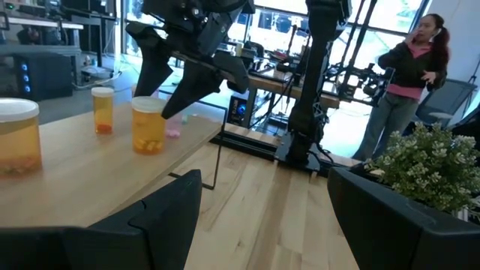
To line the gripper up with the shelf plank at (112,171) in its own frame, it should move 15.4 cm left and 7.1 cm down.
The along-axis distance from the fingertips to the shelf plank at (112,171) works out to 14.1 cm.
